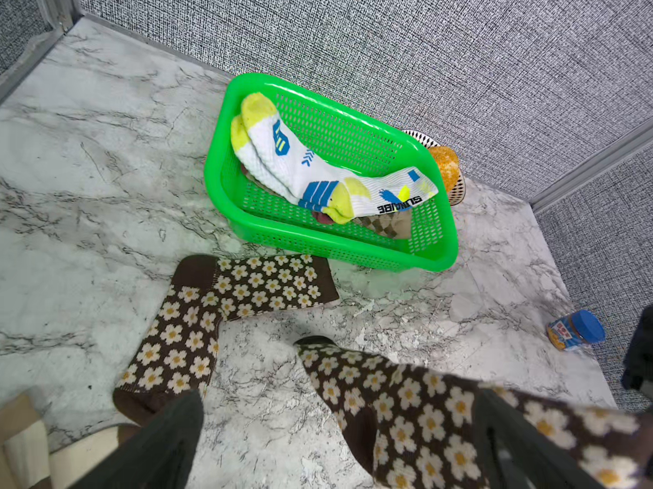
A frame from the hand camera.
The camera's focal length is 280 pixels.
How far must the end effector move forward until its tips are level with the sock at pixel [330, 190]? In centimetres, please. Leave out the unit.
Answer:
34.6
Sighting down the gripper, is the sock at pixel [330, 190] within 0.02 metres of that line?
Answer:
No.
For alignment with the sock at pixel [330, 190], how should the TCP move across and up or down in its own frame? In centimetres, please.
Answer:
0.2 to the left / 3.3 down
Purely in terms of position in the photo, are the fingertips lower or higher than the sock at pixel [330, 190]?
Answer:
Lower.
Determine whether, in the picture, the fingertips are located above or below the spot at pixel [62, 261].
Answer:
Below.
